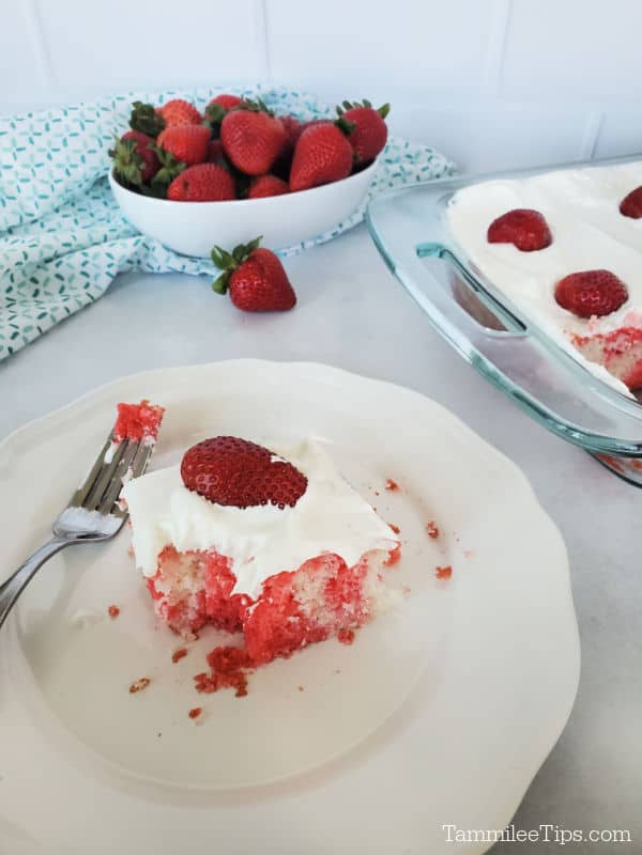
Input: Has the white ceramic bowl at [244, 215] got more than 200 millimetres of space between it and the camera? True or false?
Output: true
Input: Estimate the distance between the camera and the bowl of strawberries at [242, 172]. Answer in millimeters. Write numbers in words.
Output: six hundred forty-two millimetres
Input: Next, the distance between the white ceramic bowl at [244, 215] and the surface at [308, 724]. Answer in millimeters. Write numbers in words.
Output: three hundred fifty-seven millimetres
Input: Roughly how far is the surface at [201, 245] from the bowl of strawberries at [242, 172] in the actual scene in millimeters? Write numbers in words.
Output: fifty-six millimetres
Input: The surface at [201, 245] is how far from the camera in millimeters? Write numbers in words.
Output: six hundred thirty-nine millimetres
